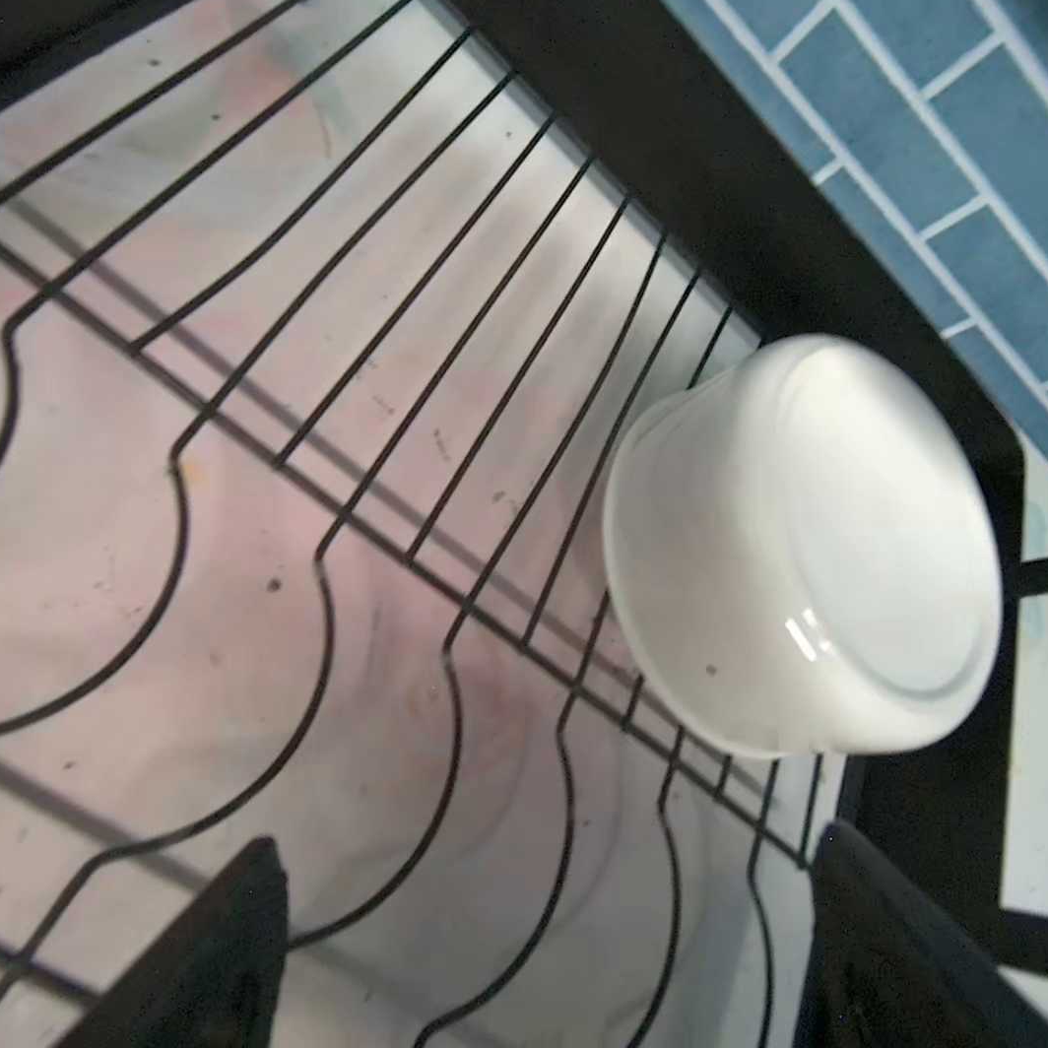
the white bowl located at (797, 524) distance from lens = 15 cm
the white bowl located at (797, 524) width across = 11 cm
